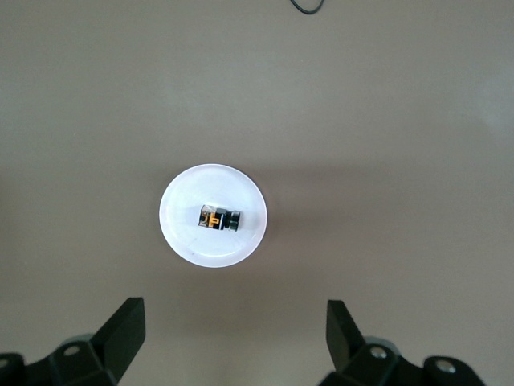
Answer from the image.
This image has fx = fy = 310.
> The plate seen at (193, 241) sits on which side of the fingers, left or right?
Left.
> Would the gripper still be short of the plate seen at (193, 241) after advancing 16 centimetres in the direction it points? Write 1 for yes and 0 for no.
1
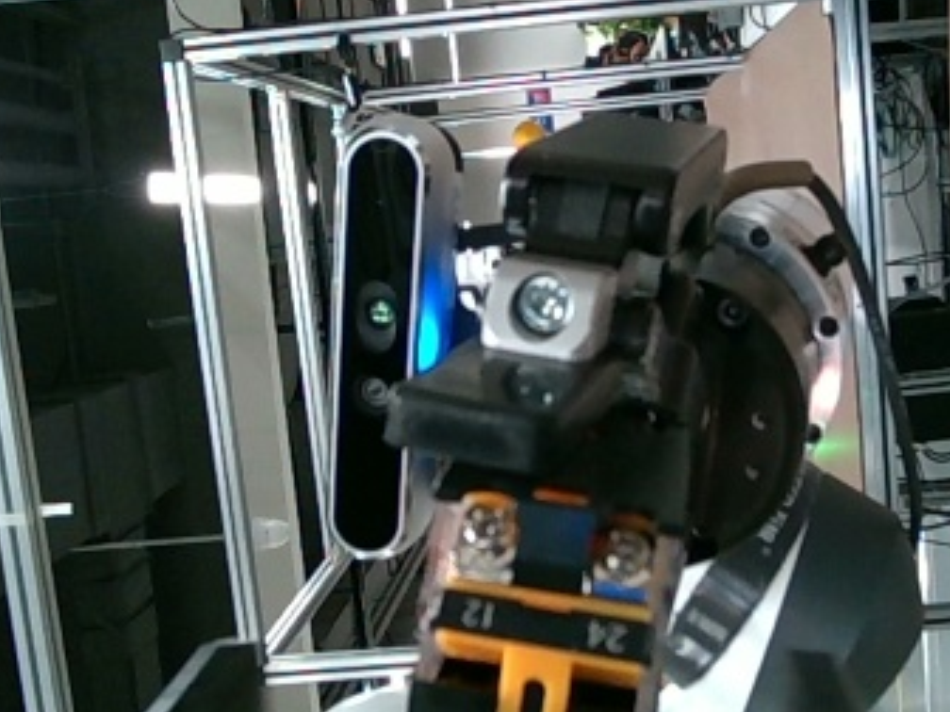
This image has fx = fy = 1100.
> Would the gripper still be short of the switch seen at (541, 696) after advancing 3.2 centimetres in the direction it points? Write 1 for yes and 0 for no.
1
